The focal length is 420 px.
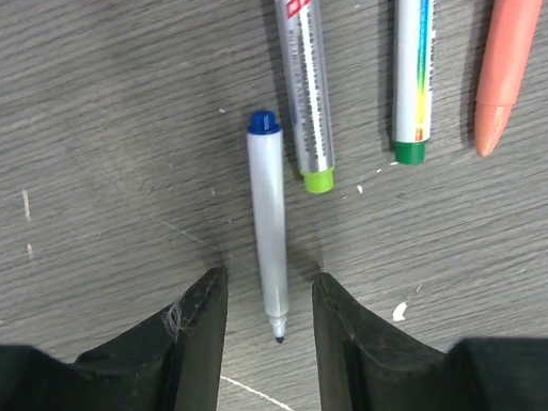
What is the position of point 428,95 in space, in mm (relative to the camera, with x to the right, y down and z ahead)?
(43, -30, 117)

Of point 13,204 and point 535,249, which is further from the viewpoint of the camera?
point 535,249

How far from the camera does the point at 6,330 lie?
15.2 centimetres

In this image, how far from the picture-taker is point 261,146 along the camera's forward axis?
0.395 feet

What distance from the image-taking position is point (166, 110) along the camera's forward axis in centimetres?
12.3

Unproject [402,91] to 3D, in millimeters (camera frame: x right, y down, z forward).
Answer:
(35, -31, 117)

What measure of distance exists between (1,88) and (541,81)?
0.16 meters

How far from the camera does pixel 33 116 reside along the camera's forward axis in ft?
0.40

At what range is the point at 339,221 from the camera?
5.61 inches

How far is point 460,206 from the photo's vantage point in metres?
0.14

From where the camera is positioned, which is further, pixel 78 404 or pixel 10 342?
pixel 10 342

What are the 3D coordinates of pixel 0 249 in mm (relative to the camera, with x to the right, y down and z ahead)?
(-92, 15, 138)

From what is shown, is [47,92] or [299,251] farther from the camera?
[299,251]

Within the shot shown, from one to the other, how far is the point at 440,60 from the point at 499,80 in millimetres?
17

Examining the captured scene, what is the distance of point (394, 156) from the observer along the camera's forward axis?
0.13 meters

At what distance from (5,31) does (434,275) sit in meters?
0.16

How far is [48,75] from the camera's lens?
116mm

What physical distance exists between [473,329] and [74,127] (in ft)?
0.54

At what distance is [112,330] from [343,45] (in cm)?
12.8

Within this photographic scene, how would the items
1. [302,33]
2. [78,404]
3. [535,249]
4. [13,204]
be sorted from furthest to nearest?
[535,249] > [13,204] > [302,33] > [78,404]

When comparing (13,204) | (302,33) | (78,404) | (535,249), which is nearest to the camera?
(78,404)

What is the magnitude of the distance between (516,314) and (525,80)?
0.309 ft

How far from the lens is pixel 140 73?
0.386ft
